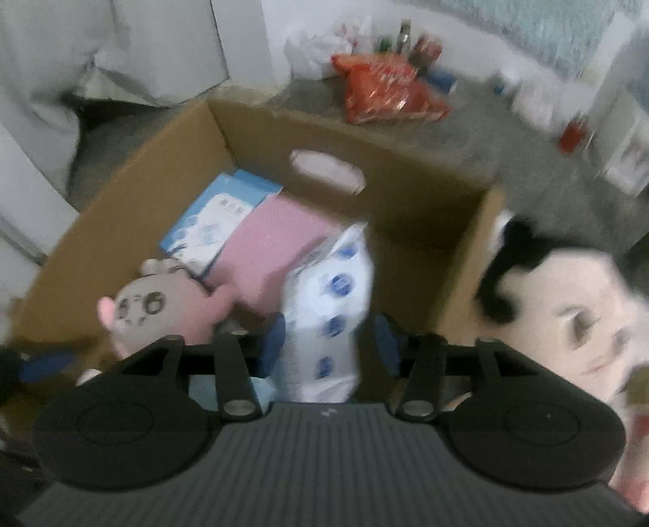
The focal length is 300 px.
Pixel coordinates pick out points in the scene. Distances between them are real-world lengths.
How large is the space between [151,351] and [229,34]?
5.177 feet

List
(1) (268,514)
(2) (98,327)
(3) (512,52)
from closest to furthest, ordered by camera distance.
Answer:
1. (1) (268,514)
2. (2) (98,327)
3. (3) (512,52)

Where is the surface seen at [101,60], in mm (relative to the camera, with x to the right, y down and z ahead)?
(-988, -863, 849)

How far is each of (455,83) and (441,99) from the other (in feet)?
0.634

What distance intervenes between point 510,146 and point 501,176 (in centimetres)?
21.0

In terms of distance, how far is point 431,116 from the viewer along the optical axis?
3.573ft

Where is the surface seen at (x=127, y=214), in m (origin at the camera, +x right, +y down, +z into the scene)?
(-0.208, -0.044, 0.268)

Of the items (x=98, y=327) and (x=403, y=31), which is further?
(x=403, y=31)

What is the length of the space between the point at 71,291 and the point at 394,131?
1.109m

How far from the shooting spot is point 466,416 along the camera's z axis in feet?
0.170

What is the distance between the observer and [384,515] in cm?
3.2

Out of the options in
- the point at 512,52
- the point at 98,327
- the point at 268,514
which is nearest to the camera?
the point at 268,514

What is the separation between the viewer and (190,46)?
109.2 cm

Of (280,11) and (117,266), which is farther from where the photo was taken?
(280,11)

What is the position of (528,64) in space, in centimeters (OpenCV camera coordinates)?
(87.7, -83.1, 90.2)

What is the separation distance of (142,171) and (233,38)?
132.6 centimetres

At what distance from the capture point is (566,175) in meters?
0.943

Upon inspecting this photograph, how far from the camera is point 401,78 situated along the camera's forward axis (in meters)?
1.065

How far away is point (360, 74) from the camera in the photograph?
40.53 inches

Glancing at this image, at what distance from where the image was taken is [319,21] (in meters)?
1.173

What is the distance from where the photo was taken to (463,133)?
1.054 meters

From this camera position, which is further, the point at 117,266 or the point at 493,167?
the point at 493,167

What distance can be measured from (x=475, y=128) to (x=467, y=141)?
0.113 m
